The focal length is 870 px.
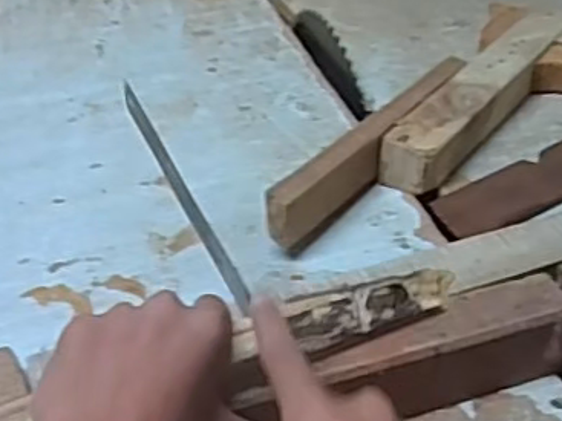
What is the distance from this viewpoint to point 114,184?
2.101 feet

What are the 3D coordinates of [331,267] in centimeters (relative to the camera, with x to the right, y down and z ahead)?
(3.2, 3.6, 55.1)

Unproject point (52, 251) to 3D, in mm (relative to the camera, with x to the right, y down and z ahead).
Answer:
(-149, 27, 577)

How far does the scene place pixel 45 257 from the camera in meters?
0.57

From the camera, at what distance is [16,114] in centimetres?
72.3

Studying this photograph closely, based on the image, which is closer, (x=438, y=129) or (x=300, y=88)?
(x=438, y=129)

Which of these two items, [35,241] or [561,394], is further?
[35,241]

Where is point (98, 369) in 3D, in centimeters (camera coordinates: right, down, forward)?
(-7.4, 6.5, 35.6)

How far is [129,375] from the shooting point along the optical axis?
1.160ft

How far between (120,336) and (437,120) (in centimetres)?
32.9

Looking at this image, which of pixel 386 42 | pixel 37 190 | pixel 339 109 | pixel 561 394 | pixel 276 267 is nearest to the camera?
pixel 561 394

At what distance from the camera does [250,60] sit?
0.79 metres

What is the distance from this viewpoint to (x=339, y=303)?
16.60 inches

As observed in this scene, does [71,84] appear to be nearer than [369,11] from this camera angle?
Yes

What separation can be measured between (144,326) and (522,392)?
0.21m

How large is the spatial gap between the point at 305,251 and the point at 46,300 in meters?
0.16

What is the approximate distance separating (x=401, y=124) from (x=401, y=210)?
6.3 cm

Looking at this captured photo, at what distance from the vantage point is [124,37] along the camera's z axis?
837mm

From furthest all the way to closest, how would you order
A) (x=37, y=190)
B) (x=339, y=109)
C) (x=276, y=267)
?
(x=339, y=109) > (x=37, y=190) > (x=276, y=267)

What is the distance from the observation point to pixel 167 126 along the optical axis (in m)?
0.70

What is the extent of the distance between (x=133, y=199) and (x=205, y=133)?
0.10 m

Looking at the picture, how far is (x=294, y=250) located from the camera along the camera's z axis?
564mm
